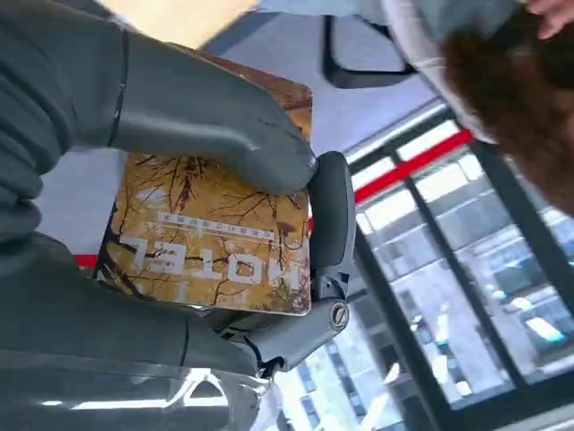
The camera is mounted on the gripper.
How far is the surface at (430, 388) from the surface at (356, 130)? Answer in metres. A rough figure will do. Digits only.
2.3
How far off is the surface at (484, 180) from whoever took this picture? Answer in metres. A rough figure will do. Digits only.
3.2
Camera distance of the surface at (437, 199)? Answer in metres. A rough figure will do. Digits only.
3.3
